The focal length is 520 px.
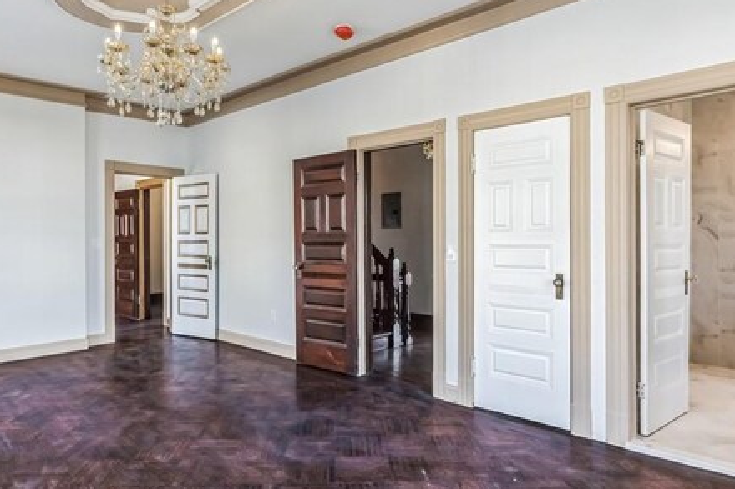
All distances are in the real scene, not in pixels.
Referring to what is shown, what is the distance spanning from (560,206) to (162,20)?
125 inches

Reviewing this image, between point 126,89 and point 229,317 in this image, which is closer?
point 126,89

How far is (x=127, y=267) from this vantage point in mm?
8361

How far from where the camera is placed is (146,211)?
321 inches

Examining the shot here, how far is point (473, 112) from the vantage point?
4047mm

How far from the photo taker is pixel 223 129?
6527 mm

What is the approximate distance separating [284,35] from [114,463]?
11.3 ft

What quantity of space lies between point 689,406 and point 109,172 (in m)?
6.44

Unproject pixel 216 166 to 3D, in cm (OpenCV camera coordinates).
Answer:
(-196, -101, 663)

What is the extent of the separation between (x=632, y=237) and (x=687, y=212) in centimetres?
85

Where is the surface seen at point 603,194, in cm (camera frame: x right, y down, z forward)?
(150, -32, 343)

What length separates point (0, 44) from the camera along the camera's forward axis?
438 centimetres

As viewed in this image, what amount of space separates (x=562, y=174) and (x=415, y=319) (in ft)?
16.2

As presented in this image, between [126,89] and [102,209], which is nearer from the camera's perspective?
[126,89]

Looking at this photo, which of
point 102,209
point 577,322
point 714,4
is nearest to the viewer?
point 714,4

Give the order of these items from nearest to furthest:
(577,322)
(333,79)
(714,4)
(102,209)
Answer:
(714,4) → (577,322) → (333,79) → (102,209)

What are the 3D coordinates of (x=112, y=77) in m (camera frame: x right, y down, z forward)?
(-1.67, -1.09, 3.31)

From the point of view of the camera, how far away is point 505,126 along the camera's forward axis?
3880mm

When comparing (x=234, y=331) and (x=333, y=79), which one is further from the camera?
(x=234, y=331)

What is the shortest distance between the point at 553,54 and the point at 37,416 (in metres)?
4.54

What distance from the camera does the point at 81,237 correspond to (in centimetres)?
594

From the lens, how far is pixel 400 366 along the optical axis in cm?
532

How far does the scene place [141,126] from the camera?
21.9ft
